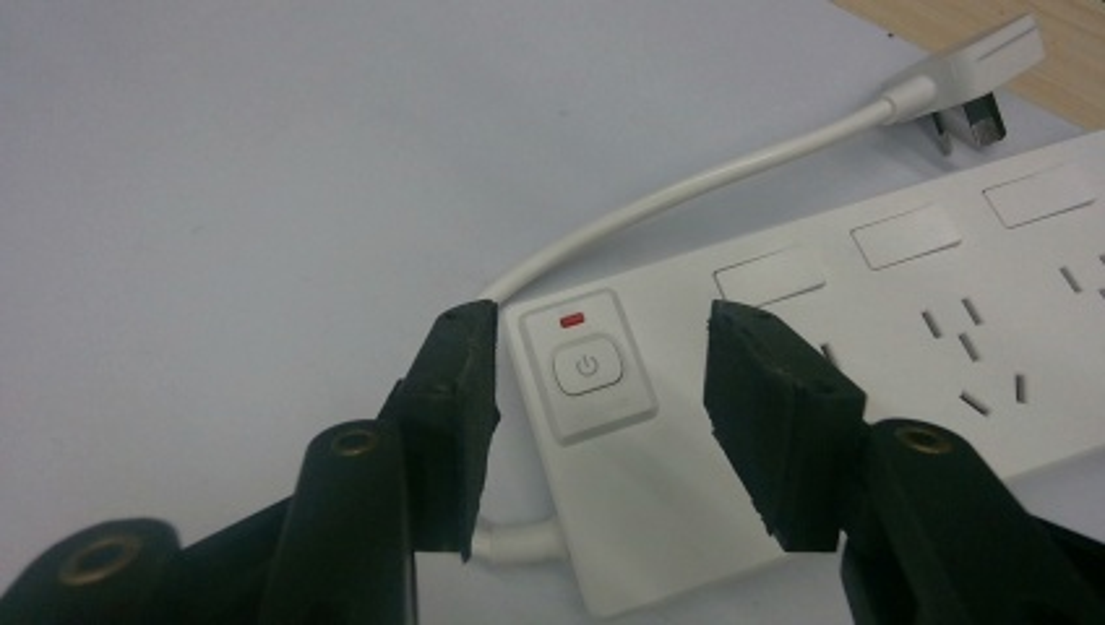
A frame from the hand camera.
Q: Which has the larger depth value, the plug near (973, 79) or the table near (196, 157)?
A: table
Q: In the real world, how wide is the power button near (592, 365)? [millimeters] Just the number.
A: 18
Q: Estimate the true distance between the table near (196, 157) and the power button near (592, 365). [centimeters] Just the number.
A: 17.6
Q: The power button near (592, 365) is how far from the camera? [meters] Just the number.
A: 0.154
